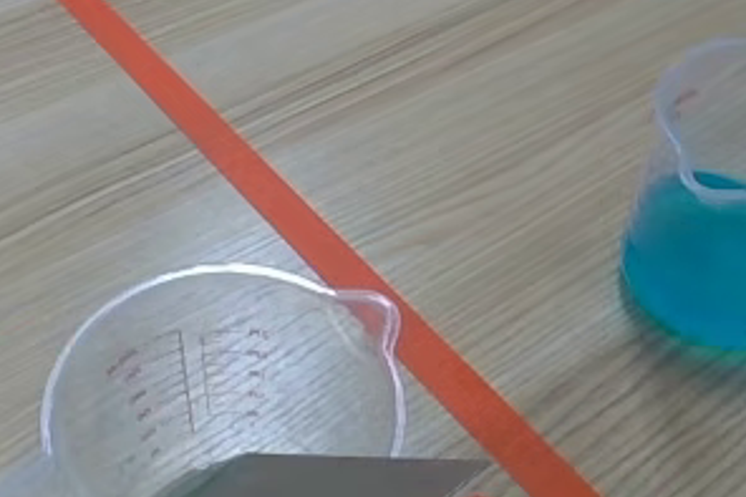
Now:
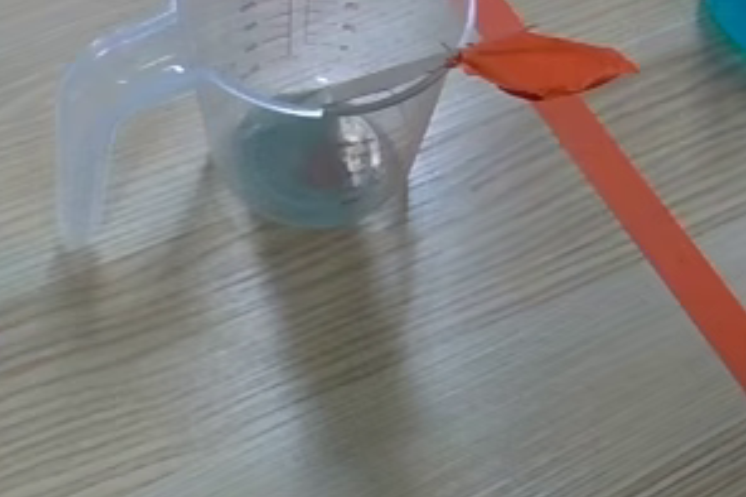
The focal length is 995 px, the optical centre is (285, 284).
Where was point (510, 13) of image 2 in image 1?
[428, 332]
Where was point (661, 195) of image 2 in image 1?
out of view
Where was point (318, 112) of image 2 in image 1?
out of view
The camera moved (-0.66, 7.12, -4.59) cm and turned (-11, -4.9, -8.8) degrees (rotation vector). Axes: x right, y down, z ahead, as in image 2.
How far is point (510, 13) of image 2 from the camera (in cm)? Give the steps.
Same point in image 1: (428, 332)
Lens distortion: small
Corrected for the turn = (428, 332) rotated by (11, 4.9, 8.8) degrees = (523, 168)
Disparity in y = 168 - 13 = 155 px
Pixels from centre = 168 - 284 = -116 px
Depth = (focal length * move down - pixels from centre * move ahead) / disparity = (995 * 7.12 - (-116) * (-4.59)) / 155 = (7084.4 - 532.44) / 155 = 6551.96 / 155 = 42.3 cm
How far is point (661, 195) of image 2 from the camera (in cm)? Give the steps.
Same point in image 1: out of view, so can't triangulate
Depth ≈ 38.1 cm
